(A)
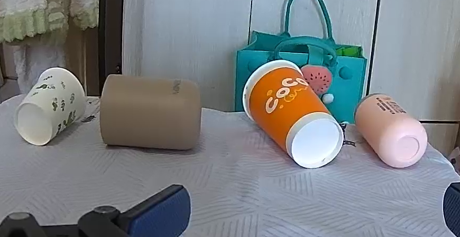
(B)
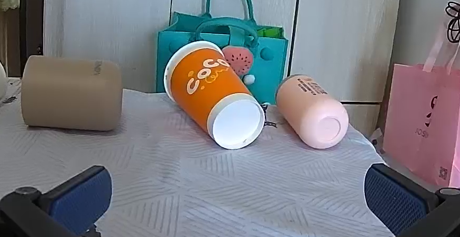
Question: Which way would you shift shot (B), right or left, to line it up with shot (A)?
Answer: right

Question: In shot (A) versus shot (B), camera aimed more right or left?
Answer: left

